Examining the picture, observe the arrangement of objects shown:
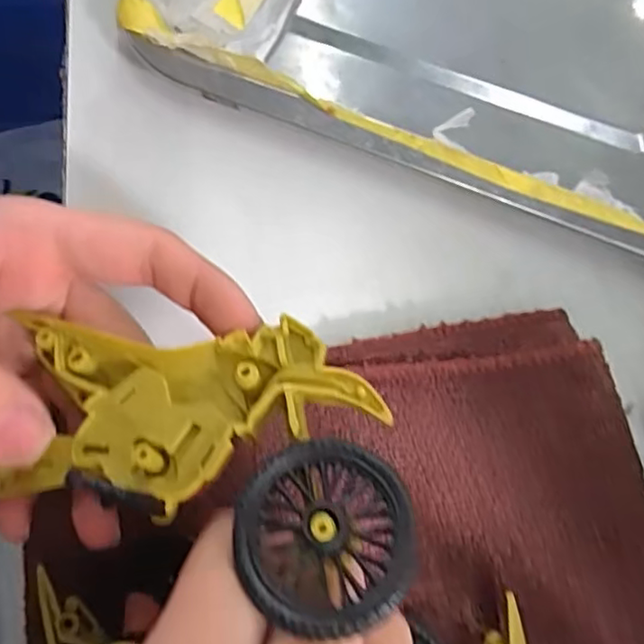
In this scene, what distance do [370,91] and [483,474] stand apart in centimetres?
15.1

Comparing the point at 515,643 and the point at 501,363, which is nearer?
the point at 515,643

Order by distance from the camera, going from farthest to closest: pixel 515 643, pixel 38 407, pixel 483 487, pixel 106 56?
pixel 106 56, pixel 483 487, pixel 515 643, pixel 38 407

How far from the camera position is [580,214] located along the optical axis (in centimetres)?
21.1

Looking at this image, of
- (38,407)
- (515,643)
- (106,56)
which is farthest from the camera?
(106,56)

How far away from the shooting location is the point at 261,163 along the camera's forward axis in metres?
0.231

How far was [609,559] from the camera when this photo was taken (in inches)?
7.90

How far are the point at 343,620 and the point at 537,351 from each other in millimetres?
115

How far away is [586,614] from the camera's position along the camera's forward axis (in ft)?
0.646

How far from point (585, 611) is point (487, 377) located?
0.072 m

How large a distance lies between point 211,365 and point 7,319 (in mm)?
66

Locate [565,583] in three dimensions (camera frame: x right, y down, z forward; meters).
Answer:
(0.072, 0.077, 0.199)

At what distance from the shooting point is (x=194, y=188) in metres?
0.247

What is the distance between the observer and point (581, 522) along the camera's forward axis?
20.3cm

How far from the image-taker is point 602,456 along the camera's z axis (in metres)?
0.206

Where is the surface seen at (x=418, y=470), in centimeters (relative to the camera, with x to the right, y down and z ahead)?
(2.9, 4.6, 20.3)

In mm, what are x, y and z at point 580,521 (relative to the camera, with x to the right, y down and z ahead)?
(78, 60, 203)

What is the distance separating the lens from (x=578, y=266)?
227 millimetres

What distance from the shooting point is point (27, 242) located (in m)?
0.156

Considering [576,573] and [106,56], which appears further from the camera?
[106,56]

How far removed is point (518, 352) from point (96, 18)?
20.8 cm

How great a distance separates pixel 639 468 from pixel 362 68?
174 mm

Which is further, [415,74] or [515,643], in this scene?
[415,74]
